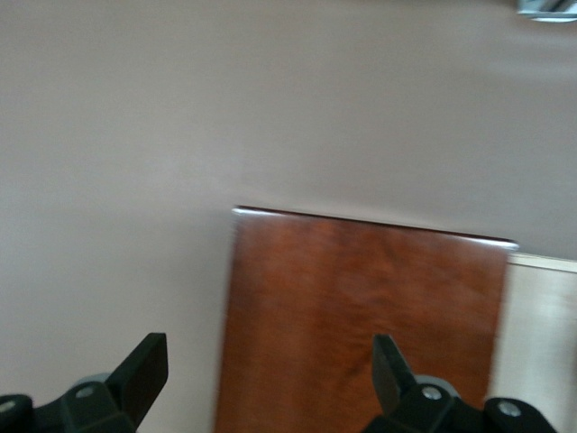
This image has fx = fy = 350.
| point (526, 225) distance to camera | 488 mm. |
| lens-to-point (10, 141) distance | 666 mm. |
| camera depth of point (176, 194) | 598 mm. |
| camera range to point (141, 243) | 614 mm. |
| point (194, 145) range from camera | 590 mm. |
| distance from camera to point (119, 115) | 618 mm. |
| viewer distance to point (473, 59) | 499 mm. |
